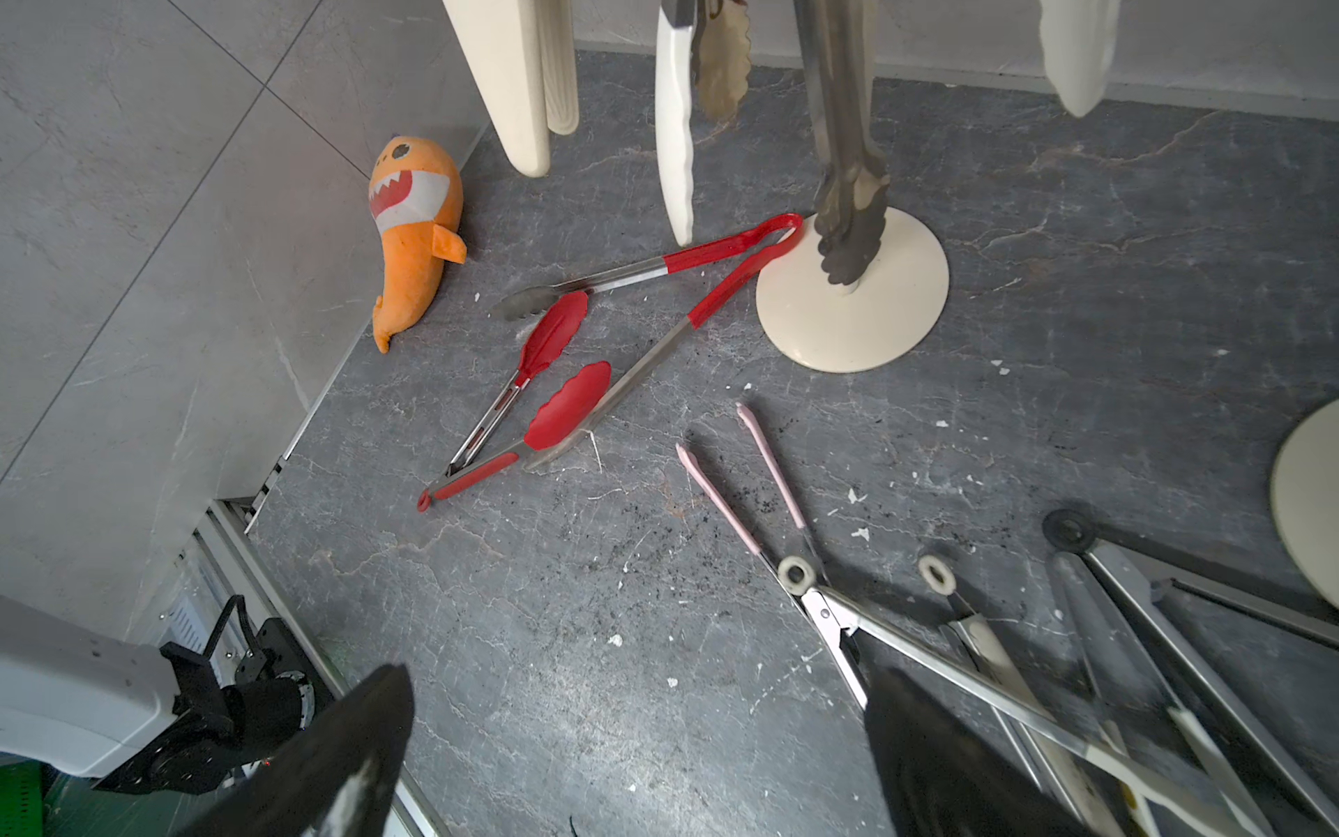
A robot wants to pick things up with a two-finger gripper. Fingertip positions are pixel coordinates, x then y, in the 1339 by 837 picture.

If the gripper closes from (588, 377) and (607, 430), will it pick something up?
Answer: No

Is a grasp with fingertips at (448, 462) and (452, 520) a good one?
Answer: No

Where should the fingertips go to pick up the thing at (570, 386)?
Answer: [[520, 431], [533, 479]]

